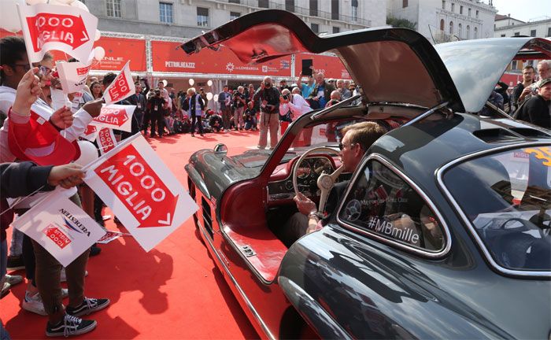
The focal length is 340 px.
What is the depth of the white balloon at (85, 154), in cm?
248.3
